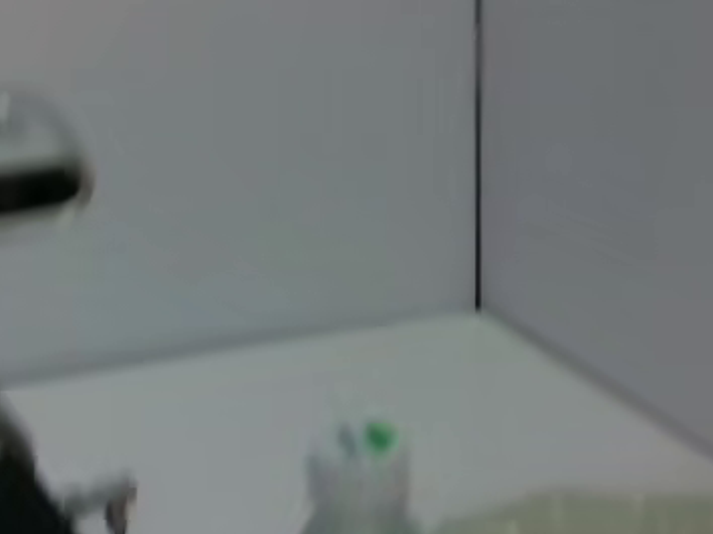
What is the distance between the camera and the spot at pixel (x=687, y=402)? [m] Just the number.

0.759

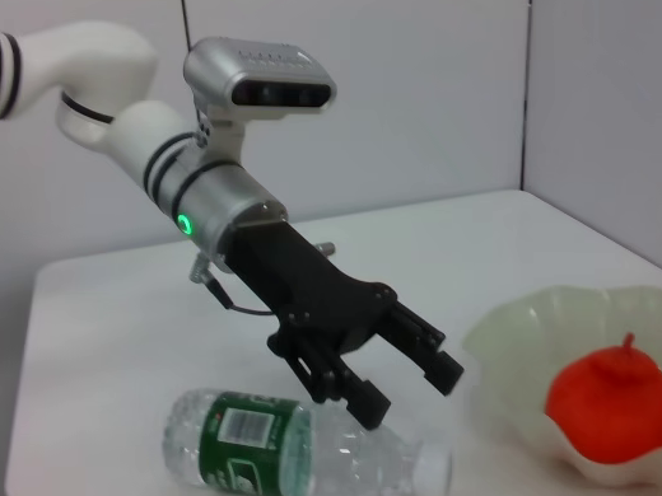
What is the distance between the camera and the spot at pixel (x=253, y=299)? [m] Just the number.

0.753

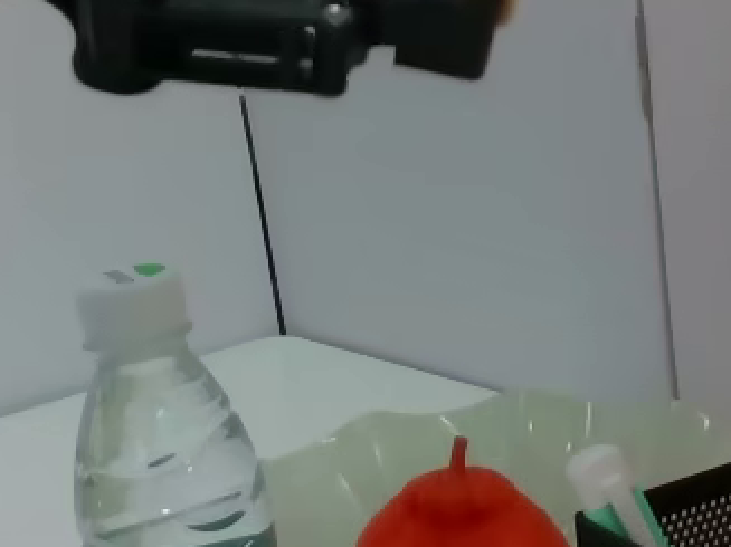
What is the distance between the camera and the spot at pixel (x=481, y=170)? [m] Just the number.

0.767

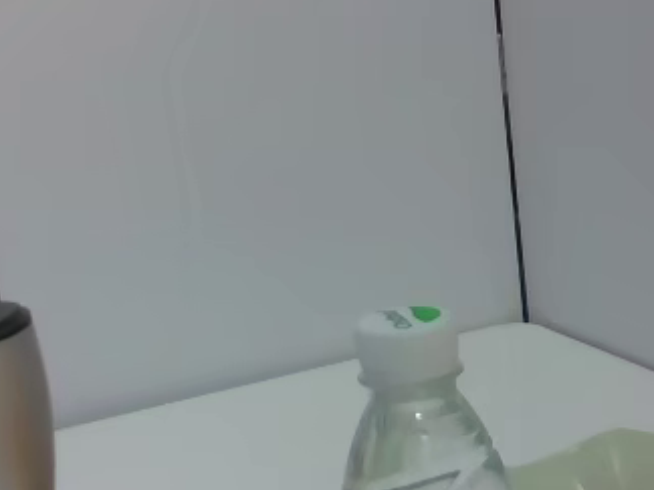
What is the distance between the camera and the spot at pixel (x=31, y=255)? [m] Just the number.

0.854

